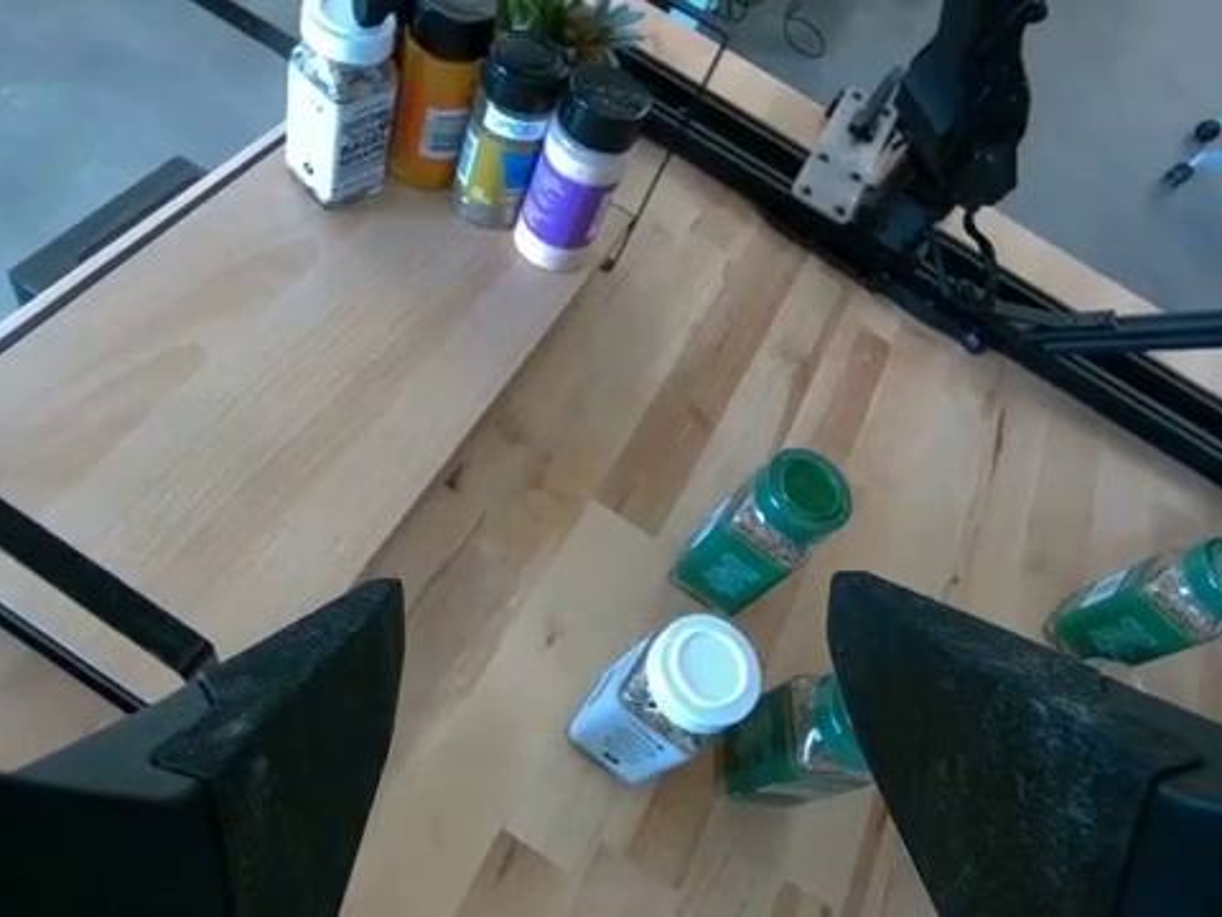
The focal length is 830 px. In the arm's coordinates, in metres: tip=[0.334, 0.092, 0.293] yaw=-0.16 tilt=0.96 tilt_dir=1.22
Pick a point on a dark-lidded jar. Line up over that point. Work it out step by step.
Dark-lidded jar: at (785, 510)
Going straight down, the gripper lands at: (379, 886)
Offset right in the picture ≈ 0.159 m
Offset up in the picture ≈ 0.148 m
Picture right, in the arm's axes = (cos(yaw), sin(yaw)) = (cos(-0.16), sin(-0.16)) = (0.987, -0.159)
Picture up, in the arm's axes = (-sin(yaw), cos(yaw)) = (0.159, 0.987)
Move = offset right × picture right + offset up × picture up = 0.159 × (0.987, -0.159) + 0.148 × (0.159, 0.987) = (0.180, 0.121) m
New position = tip + move = (0.334, 0.092) + (0.180, 0.121) = (0.514, 0.213) m
Distance to move = √(0.180² + 0.121²) = 0.217 m
Already lined up (within 0.02 m)? 0.217 ≥ 0.02, so no
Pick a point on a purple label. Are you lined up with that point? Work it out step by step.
Purple label: at (563, 205)
Going straight down, the gripper lands at: (379, 886)
Offset right in the picture ≈ 0.057 m
Offset up in the picture ≈ 0.328 m
Picture right, in the arm's axes = (cos(yaw), sin(yaw)) = (cos(-0.16), sin(-0.16)) = (0.987, -0.159)
Picture up, in the arm's axes = (-sin(yaw), cos(yaw)) = (0.159, 0.987)
Move = offset right × picture right + offset up × picture up = 0.057 × (0.987, -0.159) + 0.328 × (0.159, 0.987) = (0.108, 0.315) m
New position = tip + move = (0.334, 0.092) + (0.108, 0.315) = (0.442, 0.407) m
Distance to move = √(0.108² + 0.315²) = 0.333 m
Lined up (within 0.02 m)? 0.333 ≥ 0.02, so no
